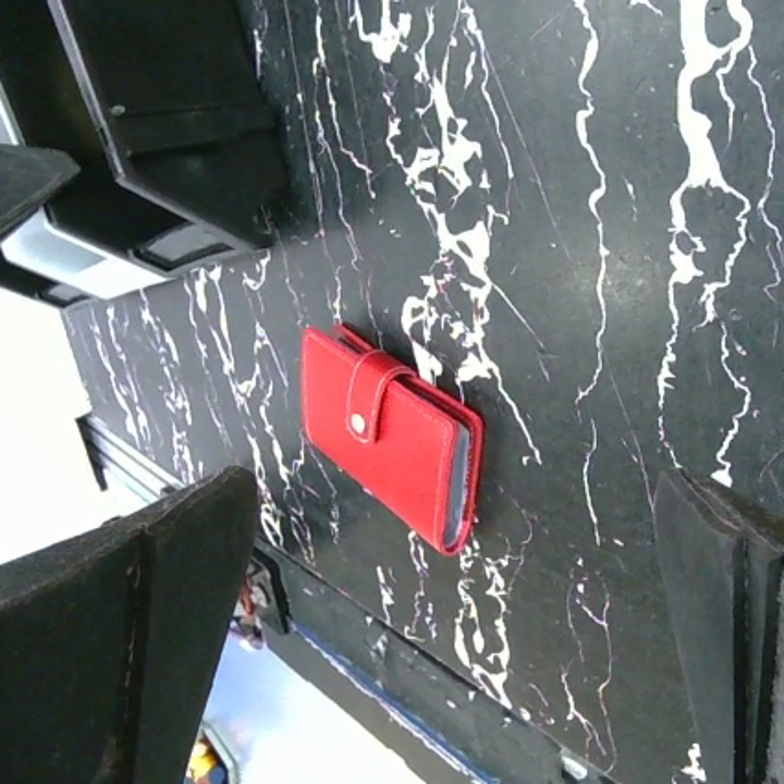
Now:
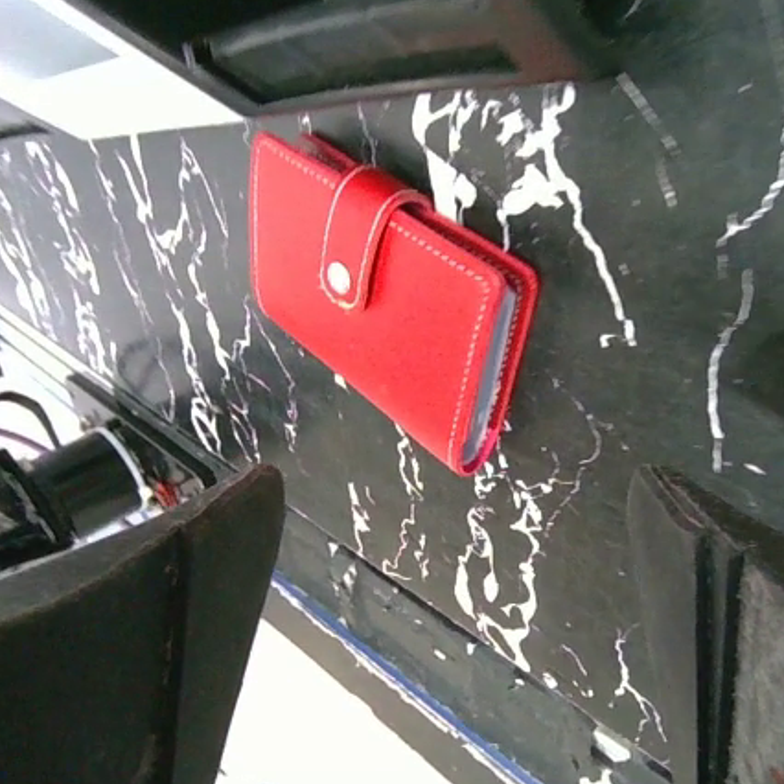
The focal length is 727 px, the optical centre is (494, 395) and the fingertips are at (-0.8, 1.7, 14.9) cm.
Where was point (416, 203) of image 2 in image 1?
[406, 374]
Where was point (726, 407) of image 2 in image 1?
[595, 502]
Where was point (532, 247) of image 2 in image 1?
[477, 401]
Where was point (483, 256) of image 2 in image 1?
[446, 408]
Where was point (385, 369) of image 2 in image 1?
[391, 483]
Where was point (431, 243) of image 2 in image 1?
[412, 402]
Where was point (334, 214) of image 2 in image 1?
[353, 382]
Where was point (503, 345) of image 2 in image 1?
[465, 464]
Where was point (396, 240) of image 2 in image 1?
[391, 399]
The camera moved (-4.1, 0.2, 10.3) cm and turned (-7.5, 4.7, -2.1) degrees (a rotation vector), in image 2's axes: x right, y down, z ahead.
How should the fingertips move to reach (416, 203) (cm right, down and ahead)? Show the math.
Match in image 1: (406, 374)
Lens distortion: small
Without the rotation = (406, 374) rotated by (7.5, -4.7, 2.1) degrees = (346, 272)
Disparity in x = 346 - 416 = -70 px
Pixels from centre = 346 - 494 = -148 px
Depth = (focal length × move right - pixels from centre × move ahead) / disparity = (727 × (-4.1) - (-148) × 10.3) / (-70) = (-2980.7 - (-1524.4)) / (-70) = -1456.3 / (-70) = 20.8 cm
Right of the camera = (x - centre x) × depth / focal length = (416 - 494) × 20.8 / 727 = -2.2 cm
Down from the camera = (y - centre y) × depth / focal length = (203 - 395) × 20.8 / 727 = -5.5 cm
Offset = (right, down, depth) - fingertips = (-2.2, -5.5, 20.8) - (-0.8, 1.7, 14.9) = (-1.4, -7.2, 5.9) cm
Would the fingertips close on that exact spot? no
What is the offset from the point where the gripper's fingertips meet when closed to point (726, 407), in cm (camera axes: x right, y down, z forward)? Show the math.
Match in image 1: (595, 502)
Lens distortion: small
Without the rotation = (595, 502) rotated by (7.5, -4.7, 2.1) degrees = (532, 408)
Disparity in x = 532 - 726 = -194 px
Pixels from centre = 532 - 494 = 38 px
Depth = (focal length × move right - pixels from centre × move ahead) / disparity = (727 × (-4.1) - 38 × 10.3) / (-194) = (-2980.7 - 391.4) / (-194) = -3372.1 / (-194) = 17.4 cm
Right of the camera = (x - centre x) × depth / focal length = (726 - 494) × 17.4 / 727 = 5.6 cm
Down from the camera = (y - centre y) × depth / focal length = (407 - 395) × 17.4 / 727 = 0.3 cm
Offset = (right, down, depth) - fingertips = (5.6, 0.3, 17.4) - (-0.8, 1.7, 14.9) = (6.4, -1.4, 2.5) cm
Would the fingertips close on that exact spot? no
